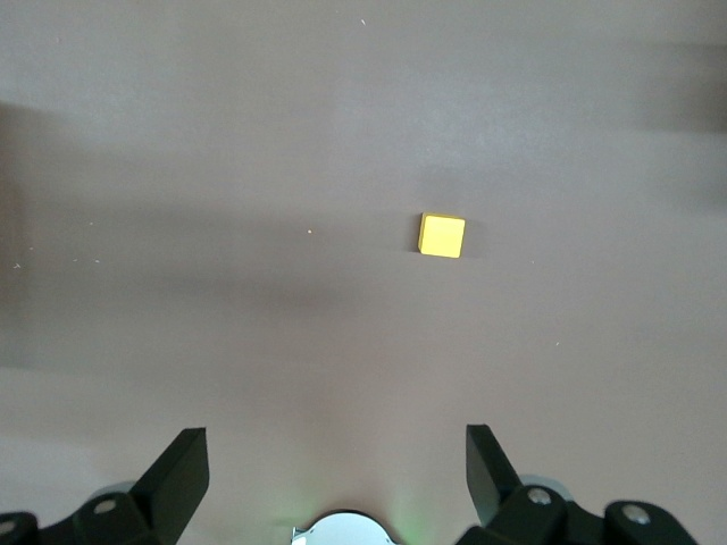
The yellow block at <443, 235> and pixel <628, 527>: distance, in cm? Roughly is fine. Answer in JSON. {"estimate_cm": 48}
How far apart, point to point, are pixel <611, 190> and pixel <393, 412>, in cm? Roughly is fine. Answer in JSON. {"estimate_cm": 44}
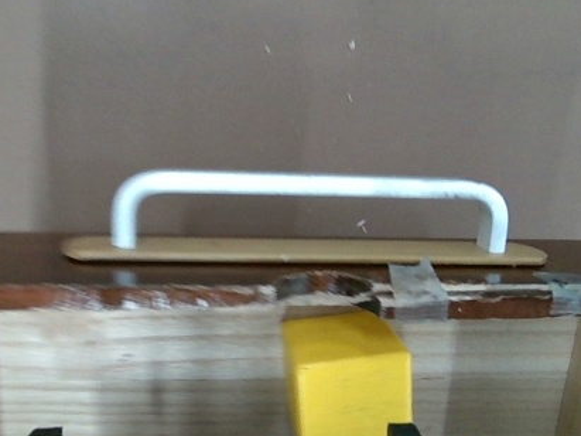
The drawer floor at <135, 432> and the handle at <311, 188>: distance, in cm? Roughly is fine. Answer in JSON. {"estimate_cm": 16}
How far apart, point to point, are the block at <345, 385> and pixel <392, 55>, in cm? Roughly is fine. Answer in JSON. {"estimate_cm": 23}
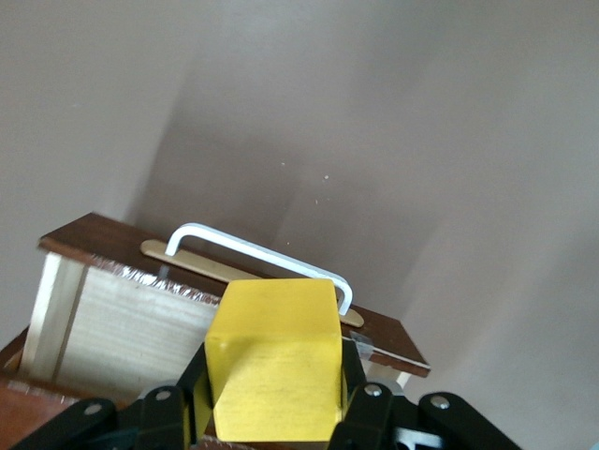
The drawer at <140, 328> and the handle at <257, 252>: distance, in cm? Roughly is fine. Answer in JSON. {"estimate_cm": 15}
How far apart, point to point, are pixel <261, 395> and pixel <129, 51>, in cm? Roughly is fine. Answer in JSON. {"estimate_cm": 39}
